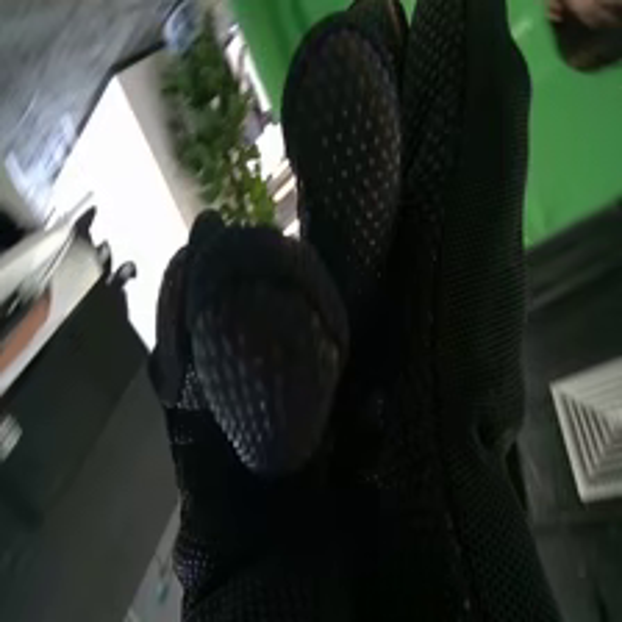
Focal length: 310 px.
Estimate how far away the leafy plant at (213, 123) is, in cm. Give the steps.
True span ≈ 76.2 cm
Opposite edges: (169, 134), (247, 115)
Span in the image = √((247 - 169)² + (134 - 115)²) = 80 px
Depth = focal length · true span / span in the image = 310 · 76.2 / 80 = 295.3 cm
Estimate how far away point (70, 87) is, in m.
2.285
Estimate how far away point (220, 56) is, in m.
2.739
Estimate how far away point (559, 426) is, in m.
2.219
